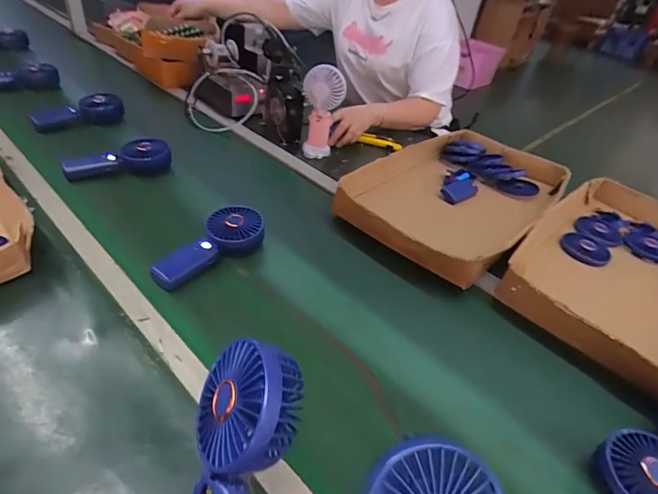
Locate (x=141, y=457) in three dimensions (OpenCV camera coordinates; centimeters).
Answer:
(-17.7, 19.9, 38.2)

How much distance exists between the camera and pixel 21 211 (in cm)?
54.4

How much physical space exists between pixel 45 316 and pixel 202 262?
0.631 ft

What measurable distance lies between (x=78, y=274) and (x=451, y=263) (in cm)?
50.9

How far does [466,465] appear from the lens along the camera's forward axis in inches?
9.98

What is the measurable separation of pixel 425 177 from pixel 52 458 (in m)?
0.766

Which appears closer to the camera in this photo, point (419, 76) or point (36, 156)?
point (36, 156)

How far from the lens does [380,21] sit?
3.699ft

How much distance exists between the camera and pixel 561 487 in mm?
405

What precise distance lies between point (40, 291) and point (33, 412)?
0.556 ft

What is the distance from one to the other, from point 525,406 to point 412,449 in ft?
1.491

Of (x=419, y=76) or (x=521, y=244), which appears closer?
(x=521, y=244)

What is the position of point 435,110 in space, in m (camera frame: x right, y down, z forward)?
(0.294, -0.377, 1.114)

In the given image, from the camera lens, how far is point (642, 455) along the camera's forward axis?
1.338 ft

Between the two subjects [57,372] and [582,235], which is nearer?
[57,372]

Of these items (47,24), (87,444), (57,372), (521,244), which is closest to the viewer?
(87,444)

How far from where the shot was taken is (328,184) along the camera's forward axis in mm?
804

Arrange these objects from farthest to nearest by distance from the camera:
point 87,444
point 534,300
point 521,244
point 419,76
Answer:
point 419,76 > point 521,244 > point 534,300 > point 87,444

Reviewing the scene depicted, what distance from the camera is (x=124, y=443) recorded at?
0.387 meters

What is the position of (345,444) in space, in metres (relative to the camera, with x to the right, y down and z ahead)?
(0.018, 0.222, 0.452)

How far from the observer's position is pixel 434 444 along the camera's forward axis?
0.256m

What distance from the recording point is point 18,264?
1.618 feet

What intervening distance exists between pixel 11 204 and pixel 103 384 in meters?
0.324
